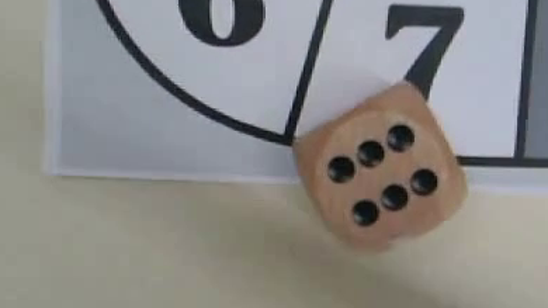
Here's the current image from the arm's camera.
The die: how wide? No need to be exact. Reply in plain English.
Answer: In reality, the die is 3 centimetres wide.
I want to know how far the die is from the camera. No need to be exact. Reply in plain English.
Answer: From the lens, the die is about 13 centimetres away.
